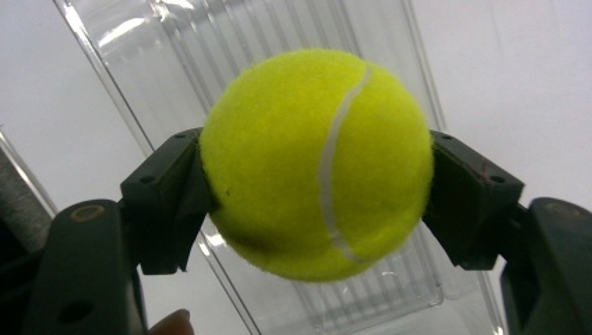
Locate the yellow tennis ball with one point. column 317, row 164
